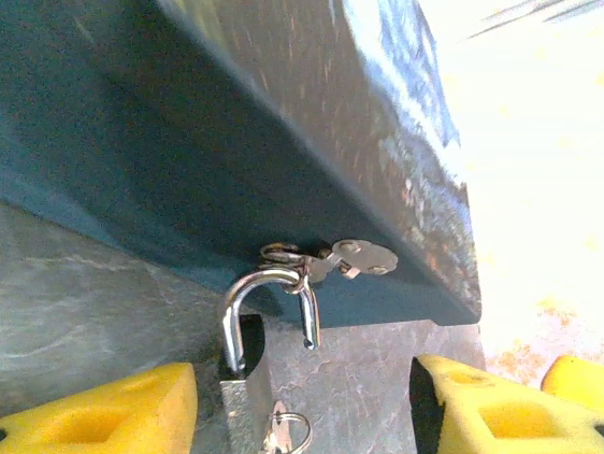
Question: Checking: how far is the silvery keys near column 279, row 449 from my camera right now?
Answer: It's 0.155 metres away.

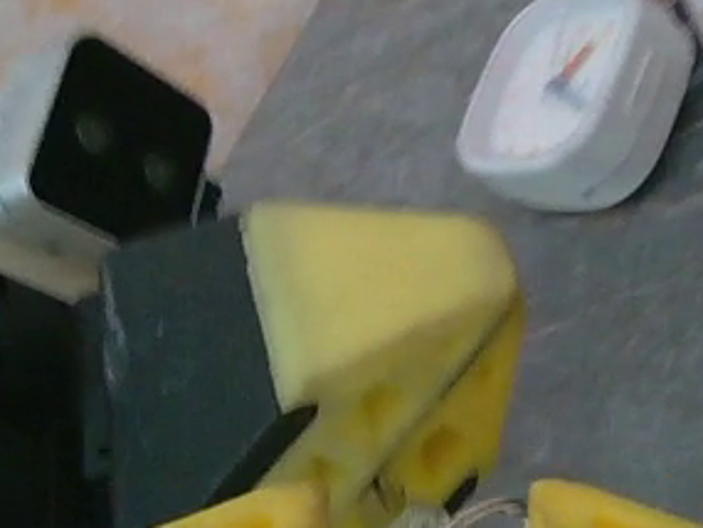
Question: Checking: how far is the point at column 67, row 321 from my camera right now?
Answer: It's 0.178 metres away.

